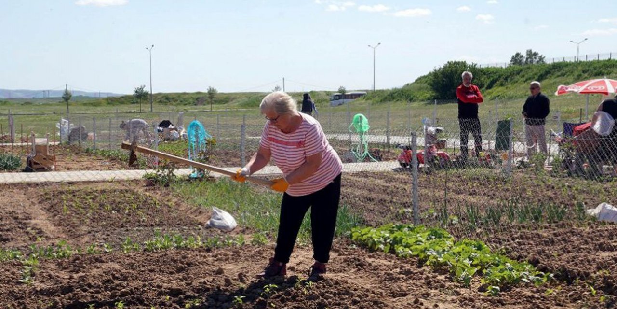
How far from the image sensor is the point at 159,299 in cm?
539

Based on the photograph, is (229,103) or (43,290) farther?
(229,103)

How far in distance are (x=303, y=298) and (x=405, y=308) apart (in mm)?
715

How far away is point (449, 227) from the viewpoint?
7875 mm

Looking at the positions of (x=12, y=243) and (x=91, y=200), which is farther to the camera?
(x=91, y=200)

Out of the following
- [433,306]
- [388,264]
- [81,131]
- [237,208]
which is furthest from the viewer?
[81,131]

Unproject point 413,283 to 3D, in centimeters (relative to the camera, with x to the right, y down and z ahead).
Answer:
(80, 98, 582)

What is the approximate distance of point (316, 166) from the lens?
223 inches

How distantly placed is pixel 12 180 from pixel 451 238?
931cm

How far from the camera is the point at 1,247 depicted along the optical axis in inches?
302

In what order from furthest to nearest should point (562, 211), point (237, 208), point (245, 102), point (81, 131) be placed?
point (245, 102) → point (81, 131) → point (237, 208) → point (562, 211)

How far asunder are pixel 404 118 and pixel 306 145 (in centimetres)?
3179

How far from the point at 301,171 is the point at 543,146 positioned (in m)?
8.00

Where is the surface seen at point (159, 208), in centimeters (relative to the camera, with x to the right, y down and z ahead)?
(-195, 70, 1004)

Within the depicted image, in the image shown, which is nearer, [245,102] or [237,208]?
[237,208]

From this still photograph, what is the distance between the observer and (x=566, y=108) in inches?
1283

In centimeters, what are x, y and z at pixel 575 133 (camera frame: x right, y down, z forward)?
(428, -34, 1228)

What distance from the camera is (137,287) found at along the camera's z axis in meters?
5.64

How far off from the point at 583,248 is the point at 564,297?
45.7 inches

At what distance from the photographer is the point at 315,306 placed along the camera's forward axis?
528 cm

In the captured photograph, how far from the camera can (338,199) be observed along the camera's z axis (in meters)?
6.01

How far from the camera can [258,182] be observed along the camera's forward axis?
6082 mm

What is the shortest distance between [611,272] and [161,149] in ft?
55.0
